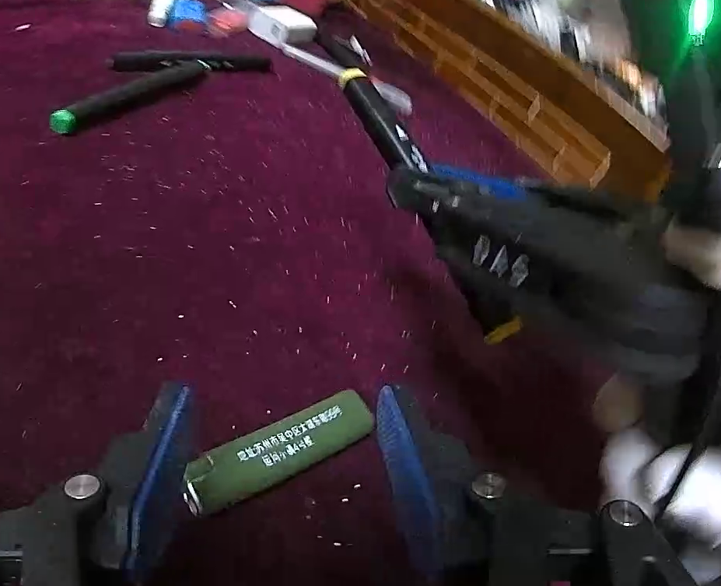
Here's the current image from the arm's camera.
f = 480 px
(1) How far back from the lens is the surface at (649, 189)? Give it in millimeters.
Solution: It's roughly 823mm from the lens.
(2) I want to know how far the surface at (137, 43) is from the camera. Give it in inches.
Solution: It's 12.9in away.
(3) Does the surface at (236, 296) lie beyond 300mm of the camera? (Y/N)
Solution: N
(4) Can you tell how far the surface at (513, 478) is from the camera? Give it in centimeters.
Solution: 21.0cm or so.
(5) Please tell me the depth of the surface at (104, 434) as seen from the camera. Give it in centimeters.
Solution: About 14.1cm.
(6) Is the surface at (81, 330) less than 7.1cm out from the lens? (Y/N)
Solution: N
